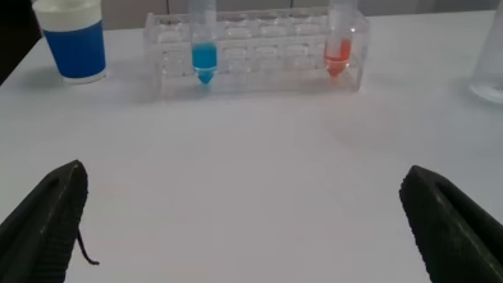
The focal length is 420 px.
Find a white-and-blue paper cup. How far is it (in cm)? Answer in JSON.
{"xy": [68, 12], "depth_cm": 45.2}
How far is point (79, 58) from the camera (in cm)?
49.1
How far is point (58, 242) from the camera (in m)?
0.096
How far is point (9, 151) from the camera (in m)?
0.407
